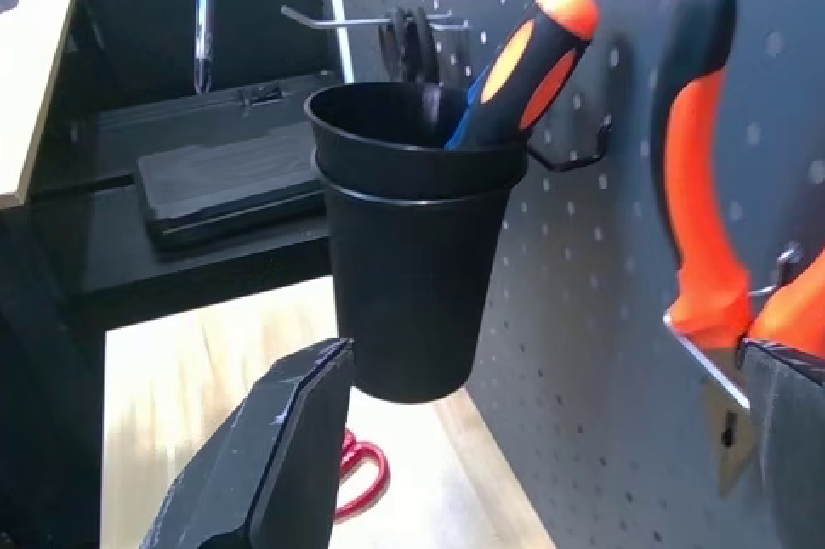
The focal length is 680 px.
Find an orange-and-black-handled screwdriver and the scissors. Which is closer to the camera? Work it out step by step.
Orange-and-black-handled screwdriver: pixel (524, 79), depth ~ 22.6 cm
Scissors: pixel (358, 452), depth ~ 52.5 cm
Comparison: 22.6 < 52.5
Closer to the camera: orange-and-black-handled screwdriver
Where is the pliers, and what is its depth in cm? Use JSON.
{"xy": [803, 316], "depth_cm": 15.6}
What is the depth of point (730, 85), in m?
0.19
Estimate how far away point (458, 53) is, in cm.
38.0
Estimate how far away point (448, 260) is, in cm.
25.1
